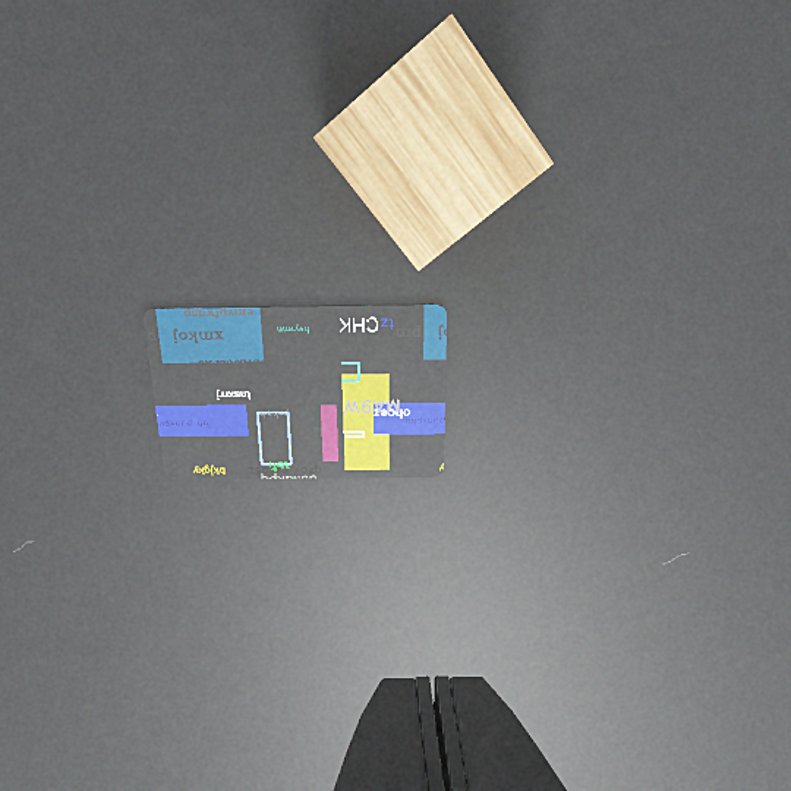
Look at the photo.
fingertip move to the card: 28 mm left, then 11 mm up, then 107 mm forward
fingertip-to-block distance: 107 mm
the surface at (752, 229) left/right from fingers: 95 mm right
